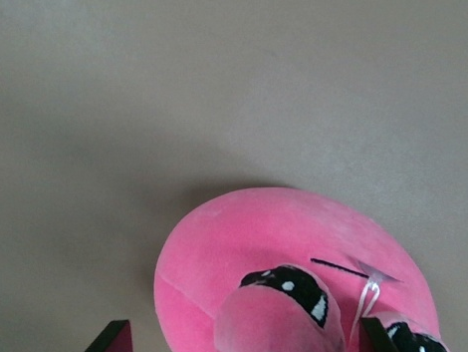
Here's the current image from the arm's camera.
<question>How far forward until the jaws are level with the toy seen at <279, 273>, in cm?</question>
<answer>0.6 centimeters</answer>
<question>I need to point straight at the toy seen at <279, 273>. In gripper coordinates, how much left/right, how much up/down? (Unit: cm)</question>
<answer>Right: 1.4 centimeters, then up: 2.1 centimeters</answer>
